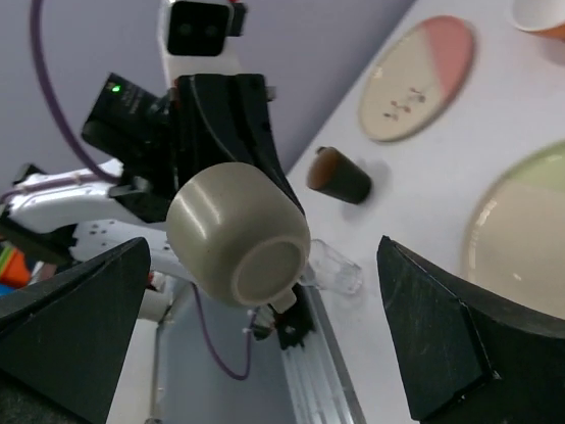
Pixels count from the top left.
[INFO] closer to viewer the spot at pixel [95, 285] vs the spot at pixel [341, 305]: The spot at pixel [95, 285].
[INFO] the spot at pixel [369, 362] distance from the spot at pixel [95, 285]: 0.427m.
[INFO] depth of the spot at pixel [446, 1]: 0.623m.
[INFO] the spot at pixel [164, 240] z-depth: 0.573m.
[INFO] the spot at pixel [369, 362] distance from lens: 0.475m.
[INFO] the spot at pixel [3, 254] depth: 2.440m.
